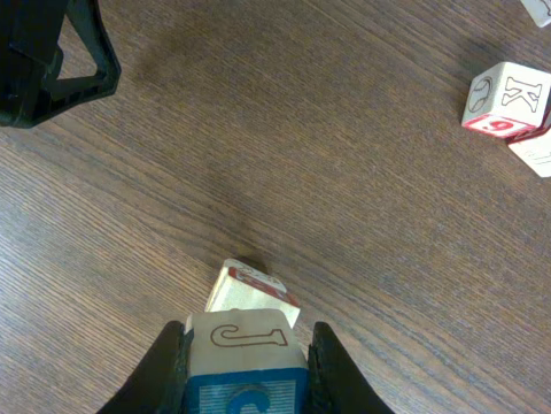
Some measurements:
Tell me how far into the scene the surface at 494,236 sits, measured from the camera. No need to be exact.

0.24 meters.

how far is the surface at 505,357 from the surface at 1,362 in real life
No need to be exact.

0.30 meters.

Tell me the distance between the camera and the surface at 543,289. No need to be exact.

0.24 meters.

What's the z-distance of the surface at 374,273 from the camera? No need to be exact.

0.23 meters.

